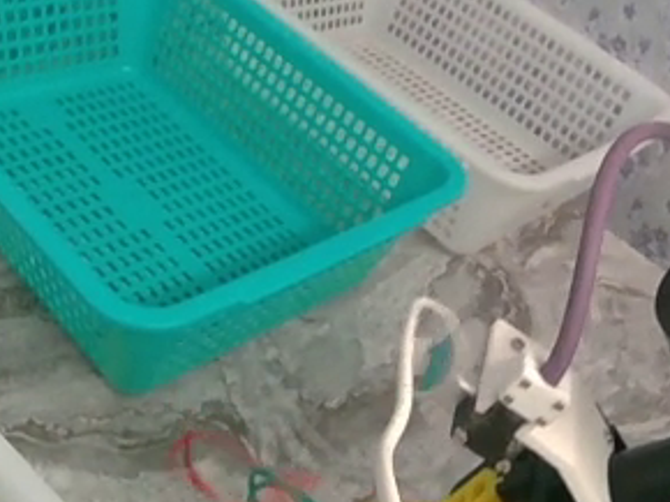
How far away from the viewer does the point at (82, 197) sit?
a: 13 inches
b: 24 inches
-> b
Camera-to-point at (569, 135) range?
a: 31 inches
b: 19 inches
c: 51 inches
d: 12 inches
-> a
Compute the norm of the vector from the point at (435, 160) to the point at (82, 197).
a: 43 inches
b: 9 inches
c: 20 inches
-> b
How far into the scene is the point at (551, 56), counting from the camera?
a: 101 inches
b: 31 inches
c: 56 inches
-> b
